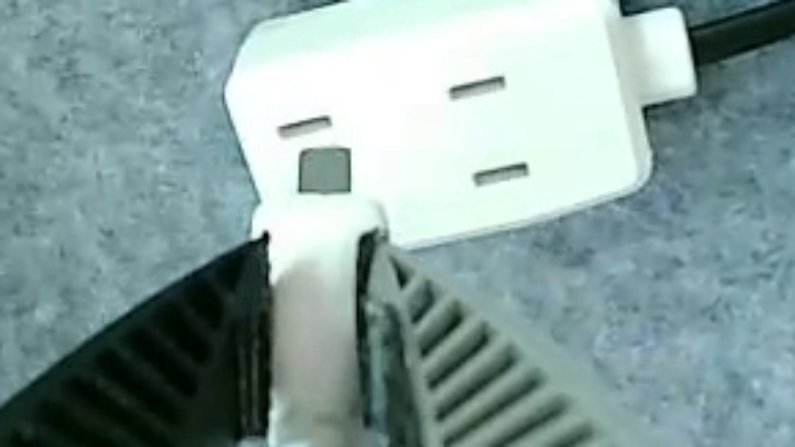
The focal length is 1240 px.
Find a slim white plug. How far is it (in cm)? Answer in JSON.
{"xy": [311, 431], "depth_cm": 13.0}
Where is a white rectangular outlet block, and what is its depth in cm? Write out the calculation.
Position in the image: (442, 97)
Opposite edges: (244, 158), (689, 52)
Size in pixels = √((689 − 244)² + (158 − 52)²) = 457 px
True size ≈ 5.7 cm
Distance = focal length × true size ÷ size in pixels = 1240 × 5.7 ÷ 457 = 15.5 cm
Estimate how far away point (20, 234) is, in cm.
19.4
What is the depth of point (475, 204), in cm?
15.4
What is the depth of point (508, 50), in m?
0.147
